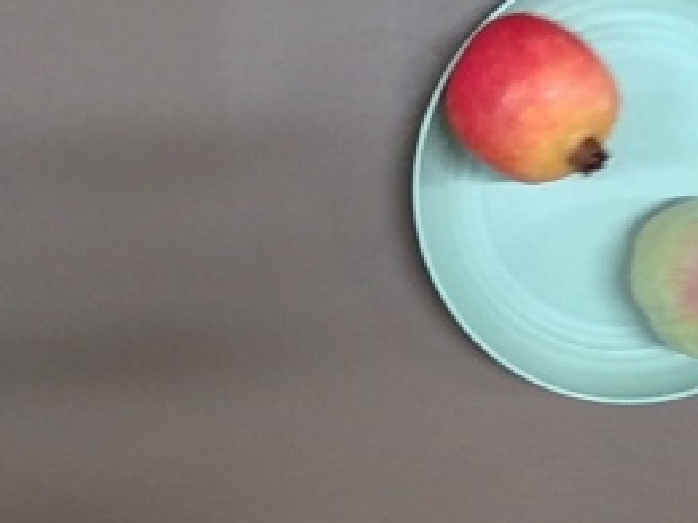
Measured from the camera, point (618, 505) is 56 centimetres away.
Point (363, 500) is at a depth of 57 centimetres.
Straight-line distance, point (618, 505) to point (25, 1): 41 centimetres.
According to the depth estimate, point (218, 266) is 54 centimetres from the camera.
